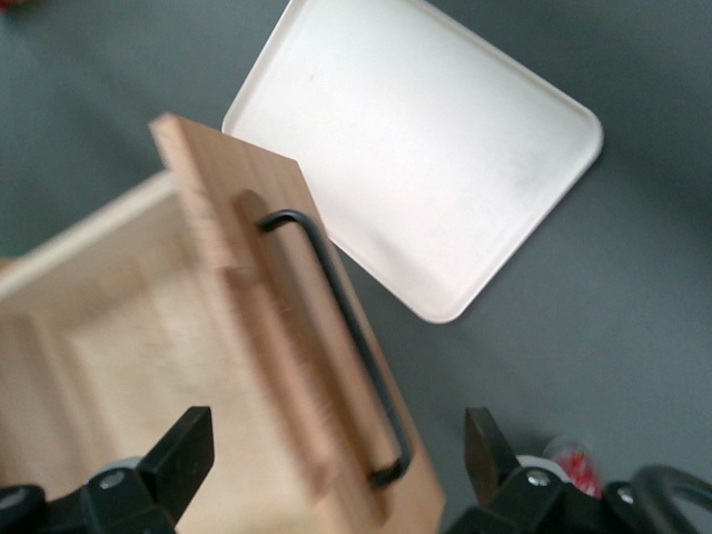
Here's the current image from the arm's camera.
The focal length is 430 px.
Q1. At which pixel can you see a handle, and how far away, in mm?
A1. [352, 324], 219 mm

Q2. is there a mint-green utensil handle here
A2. no

